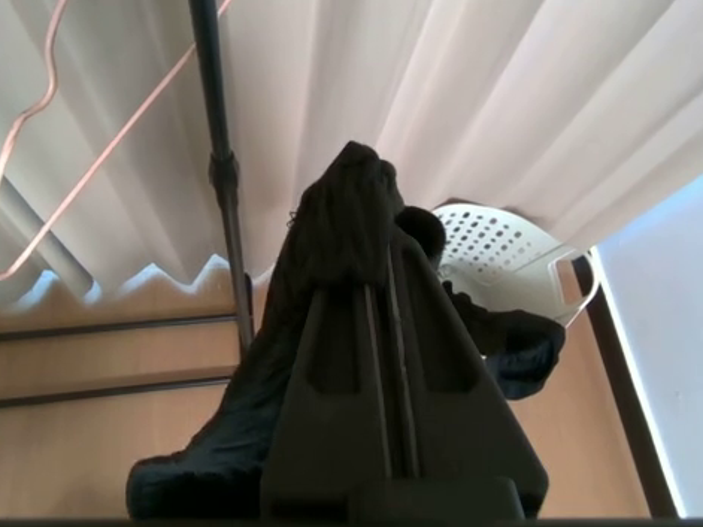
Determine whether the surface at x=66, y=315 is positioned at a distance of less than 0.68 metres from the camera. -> No.
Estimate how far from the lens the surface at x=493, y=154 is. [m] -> 0.926 metres.
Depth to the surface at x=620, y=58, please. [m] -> 0.682 metres.
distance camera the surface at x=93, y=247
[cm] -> 101.9 centimetres.
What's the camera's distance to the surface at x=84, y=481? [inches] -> 41.5 inches.
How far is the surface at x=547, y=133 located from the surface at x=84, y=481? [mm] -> 1210 millimetres.
